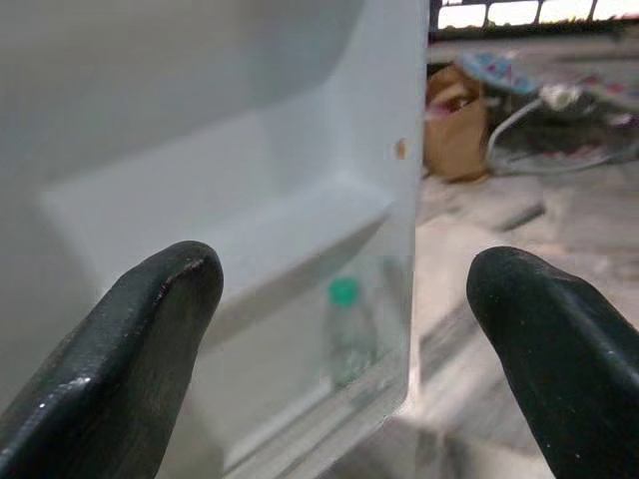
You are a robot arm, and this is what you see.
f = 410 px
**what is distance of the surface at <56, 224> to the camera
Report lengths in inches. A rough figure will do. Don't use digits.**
Ten inches

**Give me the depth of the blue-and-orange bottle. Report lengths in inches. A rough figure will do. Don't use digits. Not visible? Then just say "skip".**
skip

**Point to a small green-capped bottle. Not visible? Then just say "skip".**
<343, 324>

